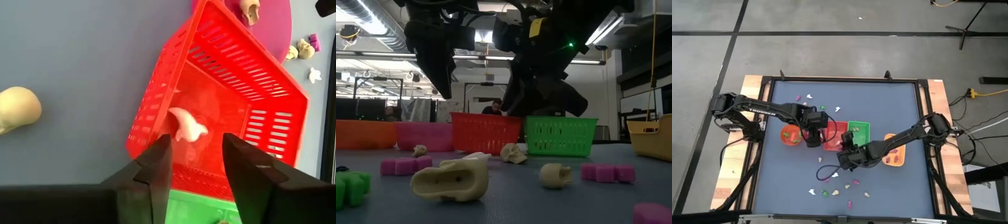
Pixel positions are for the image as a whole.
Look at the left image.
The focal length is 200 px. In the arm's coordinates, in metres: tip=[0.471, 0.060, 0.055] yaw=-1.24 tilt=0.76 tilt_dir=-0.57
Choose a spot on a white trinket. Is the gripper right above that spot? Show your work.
White trinket: at (187, 127)
Spot straight below the gripper: (145, 140)
Error right in the picture ≈ 0.029 m
Error up in the picture ≈ 0.010 m
Picture right, in the arm's axes = (cos(yaw), sin(yaw)) = (cos(-1.24), sin(-1.24)) = (0.325, -0.946)
Picture up, in the arm's axes = (-sin(yaw), cos(yaw)) = (0.946, 0.325)
Move = error right · picture right + error up · picture up = 0.029 · (0.325, -0.946) + 0.010 · (0.946, 0.325) = (0.019, -0.024) m
Target = tip + move = (0.471, 0.060) + (0.019, -0.024) = (0.490, 0.036) m
Length of the move = √(0.019² + (-0.024)²) = 0.031 m
Lined up (within 0.02 m)? 0.031 ≥ 0.02, so no
